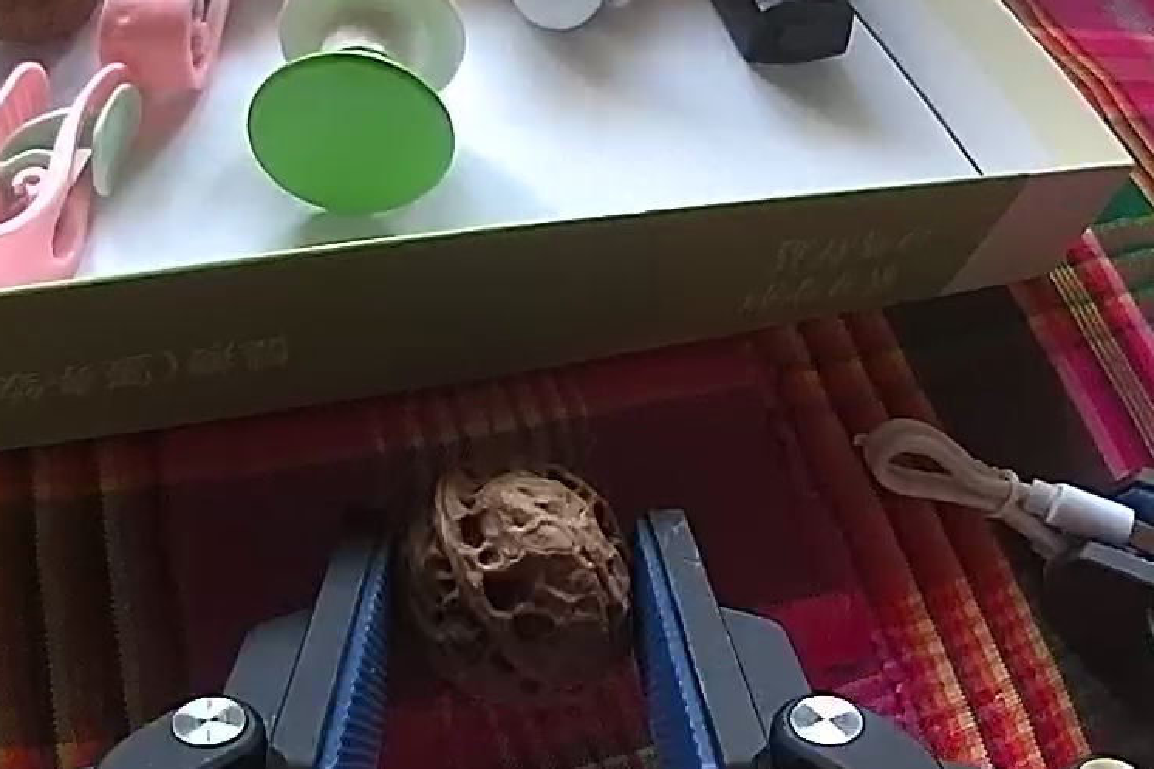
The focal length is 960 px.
Determine the physical width of the wrinkled brown walnut at (x=514, y=560). (in meters) Looks like 0.026 m.
The green-sided box or the wrinkled brown walnut at (x=514, y=560): which one is nearer the camera? The wrinkled brown walnut, I think.
